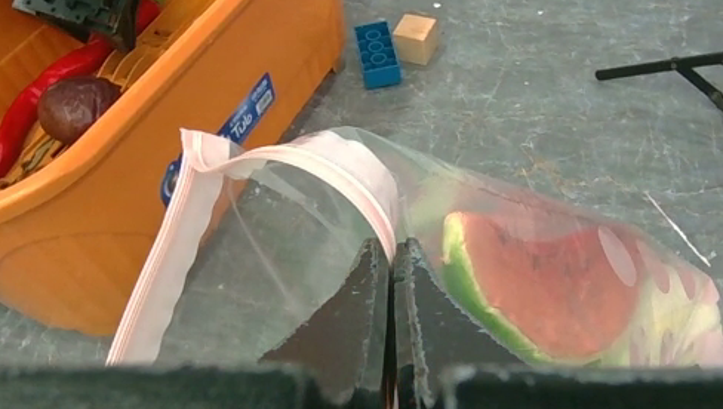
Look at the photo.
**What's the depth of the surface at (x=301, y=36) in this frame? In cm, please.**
Maybe 47.4 cm.

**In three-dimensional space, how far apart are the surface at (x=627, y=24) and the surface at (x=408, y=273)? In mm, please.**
Somewhere around 518 mm.

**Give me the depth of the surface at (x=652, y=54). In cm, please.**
52.4 cm from the camera.

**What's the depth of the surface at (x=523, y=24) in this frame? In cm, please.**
Approximately 56.8 cm.

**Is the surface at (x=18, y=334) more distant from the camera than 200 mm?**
yes

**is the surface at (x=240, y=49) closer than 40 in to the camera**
yes

